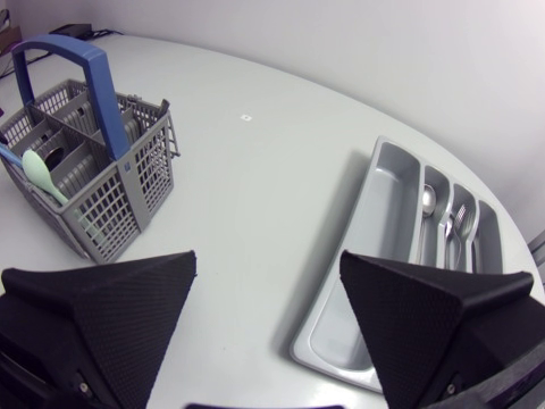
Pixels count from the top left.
1. Which lies at the greater depth: the basket seen at (89,170) or the spoon seen at (430,199)? Answer in a sentence.
Looking at the basket seen at (89,170) and the spoon seen at (430,199), the one further back is the spoon.
2. How far does the camera sit from the spot at pixel (411,274)? Use inches. Answer in a sentence.
Along the camera's viewing axis, the spot at pixel (411,274) is 2.6 inches out.
3. Depth check: is the spot at pixel (489,160) in front of the fork seen at (459,222) from the camera's point of view? Answer yes or no.
No
4. how far away is the organizer seen at (384,227) from the camera in this shot
Use inches. Answer in a sentence.
The camera is separated from the organizer seen at (384,227) by 13.7 inches.
5. In the actual world, the spot at pixel (144,285) is how far from the organizer seen at (384,227)? Use inches. Answer in a sentence.
The 3D distance between the spot at pixel (144,285) and the organizer seen at (384,227) comes to 13.5 inches.
6. I'd like the distance from the camera to the spot at pixel (144,285). Use inches. Answer in a sentence.
In camera coordinates, the spot at pixel (144,285) has a depth of 2.7 inches.
7. Of the spot at pixel (100,260) and the spot at pixel (256,269), which lies nearer to the camera? Answer in a sentence.
The spot at pixel (100,260) and the spot at pixel (256,269) differ in depth, and the closer of them is the spot at pixel (100,260).
8. Find the distance between the spot at pixel (125,256) and the camera. Use inches. Answer in a sentence.
From where the picture was taken, the spot at pixel (125,256) is about 9.8 inches away.
